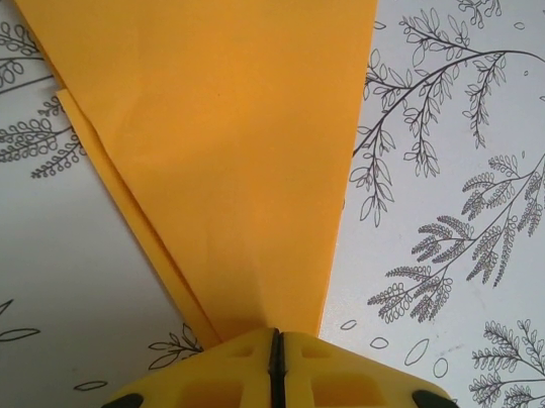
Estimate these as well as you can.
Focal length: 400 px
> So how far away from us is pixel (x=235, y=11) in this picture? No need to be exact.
4 inches
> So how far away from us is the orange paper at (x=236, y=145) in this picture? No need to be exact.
4 inches
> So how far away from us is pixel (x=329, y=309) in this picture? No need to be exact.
4 inches
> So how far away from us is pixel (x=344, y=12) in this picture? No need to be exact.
5 inches
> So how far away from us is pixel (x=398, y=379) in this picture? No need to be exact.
3 inches
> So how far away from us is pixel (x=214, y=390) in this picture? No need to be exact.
3 inches
